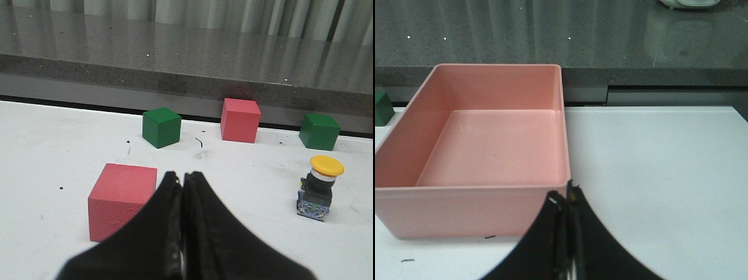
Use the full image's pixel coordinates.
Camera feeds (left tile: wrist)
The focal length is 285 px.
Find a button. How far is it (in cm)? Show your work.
Pixel: (317, 188)
Endpoints: (307, 217), (329, 157)
Size in the image = √((329 − 307)² + (217 − 157)²) = 64 px
Real size ≈ 8.1 cm
Depth = focal length × real size / size in the image = 285 × 8.1 / 64 = 36.1 cm
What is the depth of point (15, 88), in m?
0.582
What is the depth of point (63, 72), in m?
0.559
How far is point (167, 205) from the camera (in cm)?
9.1
